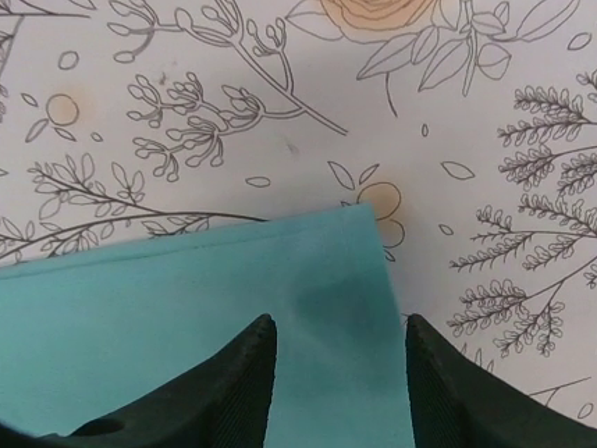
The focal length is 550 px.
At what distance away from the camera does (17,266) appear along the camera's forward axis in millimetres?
173

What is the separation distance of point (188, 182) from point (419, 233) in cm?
6.9

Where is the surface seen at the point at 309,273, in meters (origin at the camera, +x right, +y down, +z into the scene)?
(0.004, 0.015, 0.163)

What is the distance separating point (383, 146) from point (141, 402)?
98mm

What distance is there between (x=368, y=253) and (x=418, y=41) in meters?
0.061

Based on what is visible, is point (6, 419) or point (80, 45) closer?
point (80, 45)

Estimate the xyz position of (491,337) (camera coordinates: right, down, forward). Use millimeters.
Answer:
(60, 35, 164)

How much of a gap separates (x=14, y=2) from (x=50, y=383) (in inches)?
4.44

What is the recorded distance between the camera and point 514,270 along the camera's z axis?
159 mm

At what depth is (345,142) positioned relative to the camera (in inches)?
6.17

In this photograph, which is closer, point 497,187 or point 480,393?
point 480,393

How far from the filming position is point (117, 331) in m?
0.172

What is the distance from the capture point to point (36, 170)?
16.7 centimetres

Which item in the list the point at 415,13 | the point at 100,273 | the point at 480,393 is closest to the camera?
the point at 480,393

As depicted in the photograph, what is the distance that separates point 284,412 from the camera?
0.564ft

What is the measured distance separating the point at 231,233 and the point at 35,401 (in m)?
0.086

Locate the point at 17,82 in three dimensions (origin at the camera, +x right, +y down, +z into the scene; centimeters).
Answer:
(-7.9, -3.9, 16.2)

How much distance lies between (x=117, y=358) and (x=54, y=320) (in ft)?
0.072

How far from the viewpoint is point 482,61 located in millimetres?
149

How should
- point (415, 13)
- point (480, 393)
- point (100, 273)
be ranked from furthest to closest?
point (100, 273), point (415, 13), point (480, 393)

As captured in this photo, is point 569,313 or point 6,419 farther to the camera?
point 6,419

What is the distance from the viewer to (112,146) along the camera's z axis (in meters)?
0.163

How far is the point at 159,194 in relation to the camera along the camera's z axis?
0.541 feet
